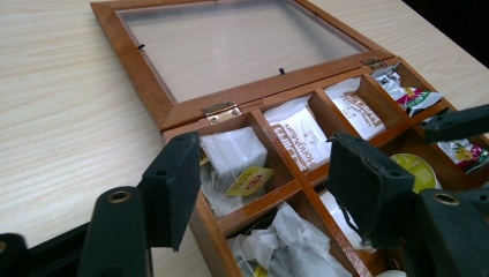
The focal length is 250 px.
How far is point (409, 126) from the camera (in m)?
0.21
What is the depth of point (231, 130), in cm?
17.5
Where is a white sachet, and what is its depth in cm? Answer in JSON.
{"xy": [299, 134], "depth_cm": 19.5}
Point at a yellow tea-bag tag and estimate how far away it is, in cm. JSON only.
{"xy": [249, 180], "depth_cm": 16.4}
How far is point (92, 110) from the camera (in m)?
0.20
